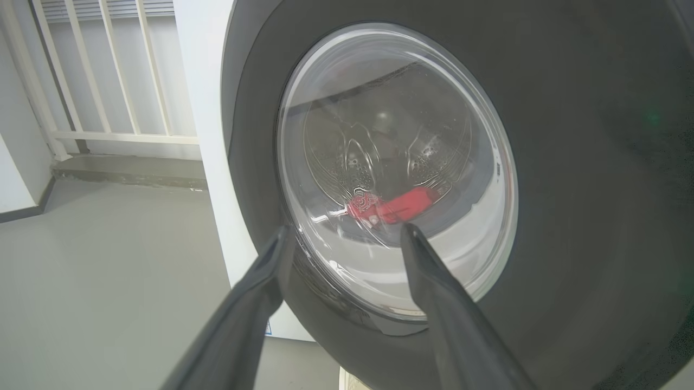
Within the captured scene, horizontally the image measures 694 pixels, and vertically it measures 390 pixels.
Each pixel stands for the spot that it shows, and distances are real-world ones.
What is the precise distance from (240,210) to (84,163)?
4.767 ft

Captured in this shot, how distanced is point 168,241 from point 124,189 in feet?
2.12

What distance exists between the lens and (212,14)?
334 mm

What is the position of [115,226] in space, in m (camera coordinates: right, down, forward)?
(-0.983, 0.068, 1.070)

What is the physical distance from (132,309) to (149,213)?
58.3cm

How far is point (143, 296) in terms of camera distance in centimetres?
75.6

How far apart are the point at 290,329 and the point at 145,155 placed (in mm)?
1305

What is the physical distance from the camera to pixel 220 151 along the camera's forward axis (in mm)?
422

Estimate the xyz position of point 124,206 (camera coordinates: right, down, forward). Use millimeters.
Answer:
(-1054, -19, 1202)

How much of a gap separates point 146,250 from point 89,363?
1.440 feet

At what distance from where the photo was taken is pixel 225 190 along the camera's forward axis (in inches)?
17.92

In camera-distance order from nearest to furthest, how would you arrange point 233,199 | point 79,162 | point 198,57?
point 198,57 → point 233,199 → point 79,162

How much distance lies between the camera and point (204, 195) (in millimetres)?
1277

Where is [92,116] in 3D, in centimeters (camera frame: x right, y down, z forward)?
(-124.6, -45.8, 121.4)

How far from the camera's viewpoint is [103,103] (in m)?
1.19

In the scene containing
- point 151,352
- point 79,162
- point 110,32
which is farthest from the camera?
point 79,162

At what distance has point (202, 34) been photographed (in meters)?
0.35

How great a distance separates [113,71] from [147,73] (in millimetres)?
160

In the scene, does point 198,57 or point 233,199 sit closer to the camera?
point 198,57

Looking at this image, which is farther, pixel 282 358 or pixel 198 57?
pixel 282 358

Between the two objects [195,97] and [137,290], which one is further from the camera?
[137,290]

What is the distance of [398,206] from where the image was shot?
1.608 ft

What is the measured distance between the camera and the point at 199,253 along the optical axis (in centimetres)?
92.9
